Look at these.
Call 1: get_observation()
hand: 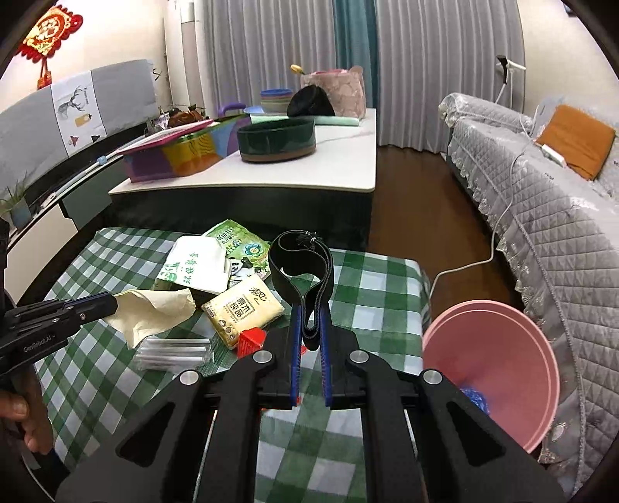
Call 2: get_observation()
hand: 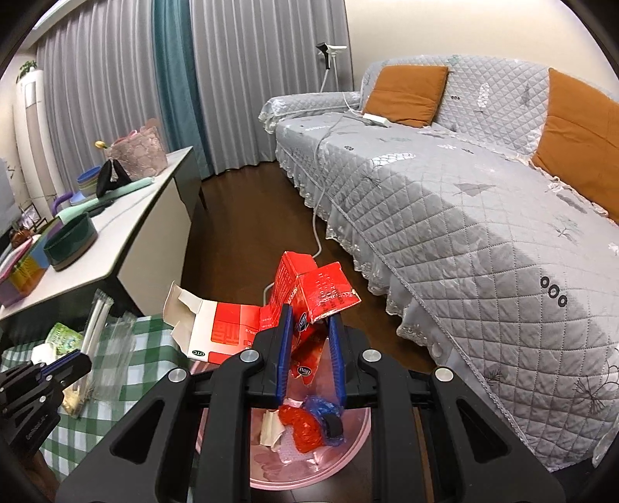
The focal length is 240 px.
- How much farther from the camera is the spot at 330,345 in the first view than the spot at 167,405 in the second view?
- 3.9 centimetres
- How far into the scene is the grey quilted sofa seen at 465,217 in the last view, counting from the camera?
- About 29.7 centimetres
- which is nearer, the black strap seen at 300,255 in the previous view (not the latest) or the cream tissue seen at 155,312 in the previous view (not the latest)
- The black strap
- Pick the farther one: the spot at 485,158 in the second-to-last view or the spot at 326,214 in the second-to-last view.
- The spot at 485,158 in the second-to-last view
